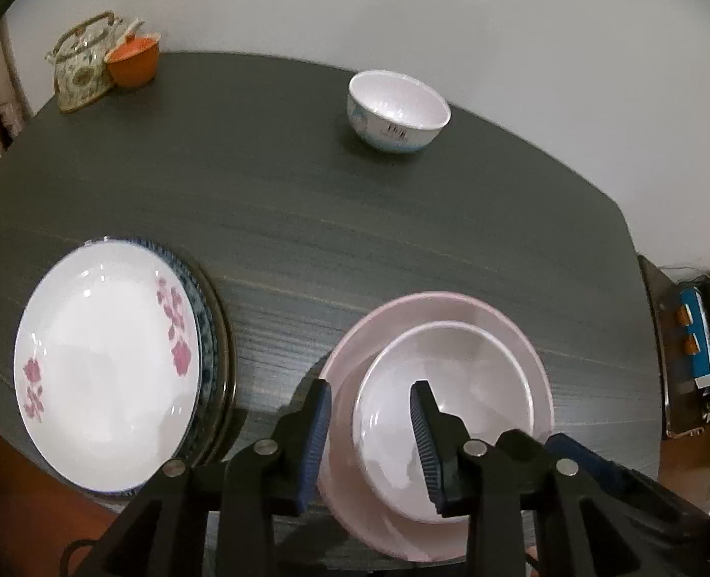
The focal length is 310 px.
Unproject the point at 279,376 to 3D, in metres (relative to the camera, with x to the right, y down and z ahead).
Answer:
(-0.053, 0.061, 0.207)

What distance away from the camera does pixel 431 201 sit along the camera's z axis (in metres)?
0.308

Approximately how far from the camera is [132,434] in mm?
150

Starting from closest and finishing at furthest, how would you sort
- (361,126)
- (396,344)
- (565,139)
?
1. (396,344)
2. (361,126)
3. (565,139)

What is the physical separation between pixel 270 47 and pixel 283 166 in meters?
0.278

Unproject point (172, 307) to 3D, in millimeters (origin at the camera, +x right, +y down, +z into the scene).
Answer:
(-122, 11, 181)

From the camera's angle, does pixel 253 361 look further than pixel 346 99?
No

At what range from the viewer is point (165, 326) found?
0.182 m

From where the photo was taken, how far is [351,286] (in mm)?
248

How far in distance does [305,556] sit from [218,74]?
1.788ft

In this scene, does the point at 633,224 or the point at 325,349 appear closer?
the point at 325,349

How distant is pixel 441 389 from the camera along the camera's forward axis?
177 mm

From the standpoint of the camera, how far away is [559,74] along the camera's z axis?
308 millimetres

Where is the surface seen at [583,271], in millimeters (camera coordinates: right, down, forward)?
(306, -27, 337)

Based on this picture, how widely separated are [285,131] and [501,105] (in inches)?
13.39

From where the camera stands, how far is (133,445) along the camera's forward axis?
144 mm

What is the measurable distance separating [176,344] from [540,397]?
228mm

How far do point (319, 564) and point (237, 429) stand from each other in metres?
0.117

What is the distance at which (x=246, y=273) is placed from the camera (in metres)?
0.232

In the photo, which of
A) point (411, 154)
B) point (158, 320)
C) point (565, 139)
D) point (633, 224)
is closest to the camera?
point (158, 320)

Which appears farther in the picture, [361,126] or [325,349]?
[361,126]

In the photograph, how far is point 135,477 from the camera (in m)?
0.125

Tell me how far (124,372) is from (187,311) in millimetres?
72
